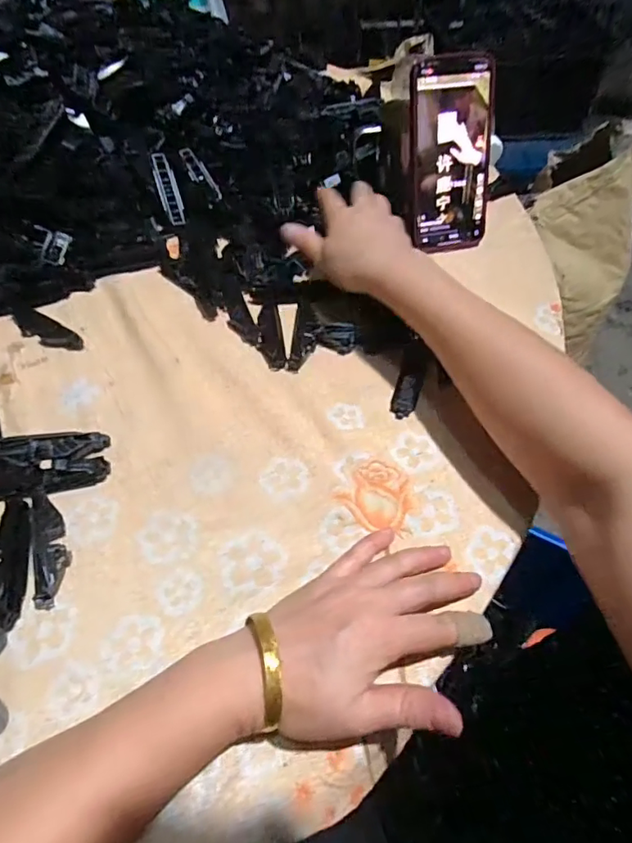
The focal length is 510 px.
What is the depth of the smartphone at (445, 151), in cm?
47.0
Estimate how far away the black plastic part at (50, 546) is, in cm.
32.5
